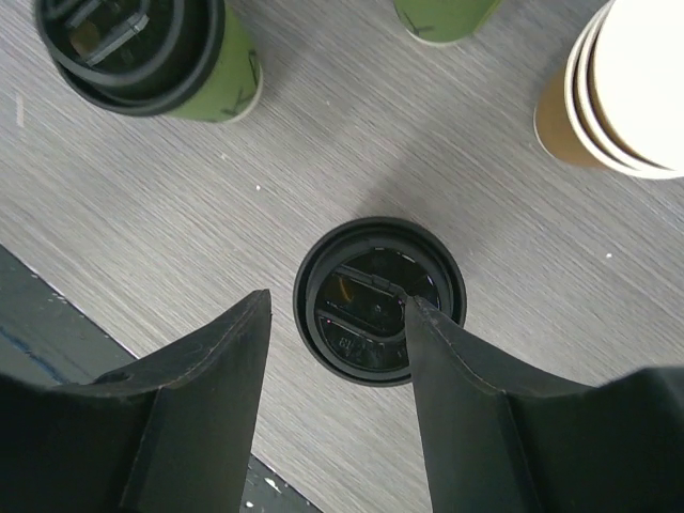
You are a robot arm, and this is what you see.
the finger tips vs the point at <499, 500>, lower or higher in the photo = Higher.
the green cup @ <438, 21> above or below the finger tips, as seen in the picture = Above.
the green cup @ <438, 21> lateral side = Right.
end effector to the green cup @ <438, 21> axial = 0.161 m.
